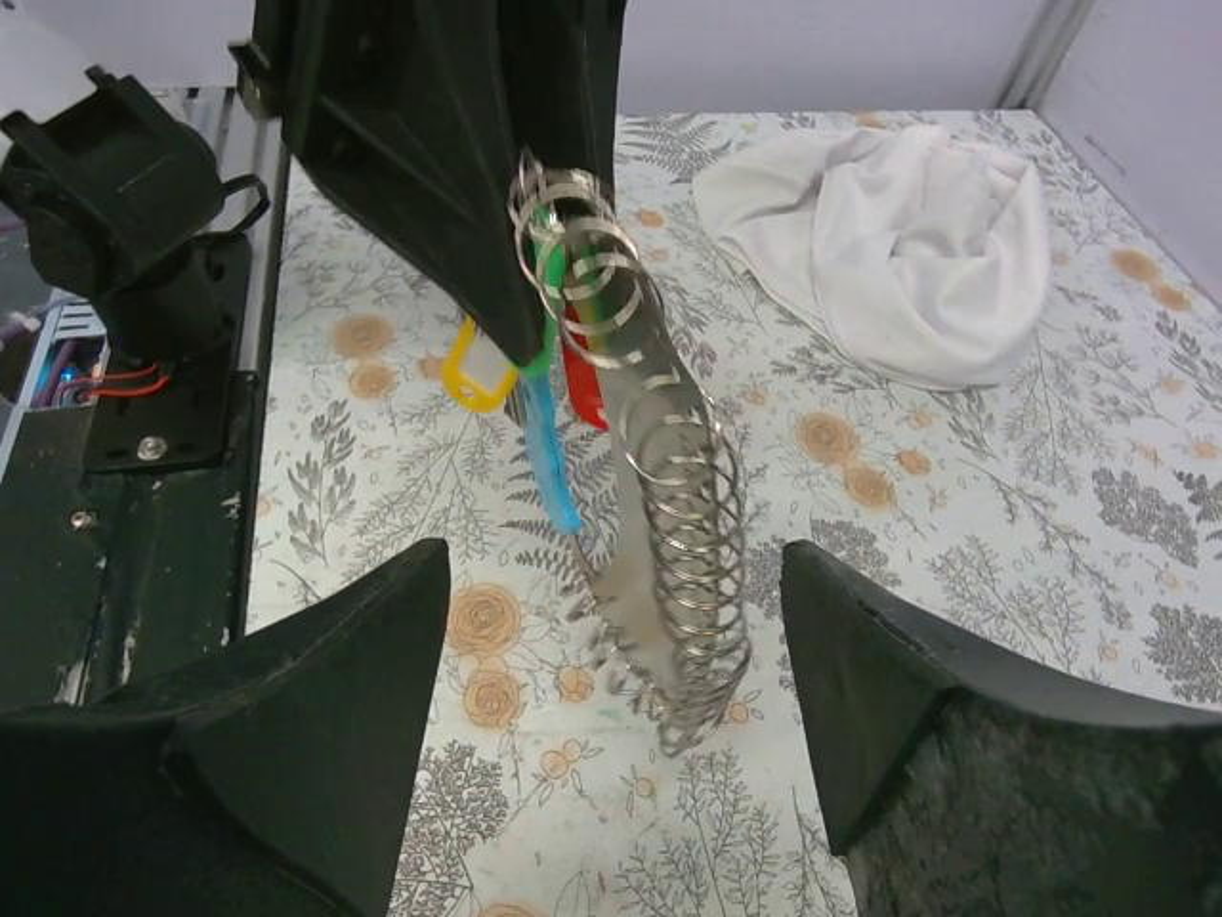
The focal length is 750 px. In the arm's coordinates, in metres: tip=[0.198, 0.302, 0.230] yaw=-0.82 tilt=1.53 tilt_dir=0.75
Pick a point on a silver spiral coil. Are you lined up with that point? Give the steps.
Silver spiral coil: at (669, 434)
Where the gripper would land if it went straight down: (576, 818)
Error right in the image ≈ 0.012 m
Error up in the image ≈ 0.035 m
Image right, in the arm's axes = (cos(yaw), sin(yaw)) = (cos(-0.82), sin(-0.82)) = (0.682, -0.731)
Image up, in the arm's axes = (-sin(yaw), cos(yaw)) = (0.731, 0.682)
Move = error right × image right + error up × image up = 0.012 × (0.682, -0.731) + 0.035 × (0.731, 0.682) = (0.034, 0.015) m
Target = tip + move = (0.198, 0.302) + (0.034, 0.015) = (0.232, 0.317) m
Length of the move = √(0.034² + 0.015²) = 0.037 m
Lined up (within 0.02 m)? 0.037 ≥ 0.02, so no
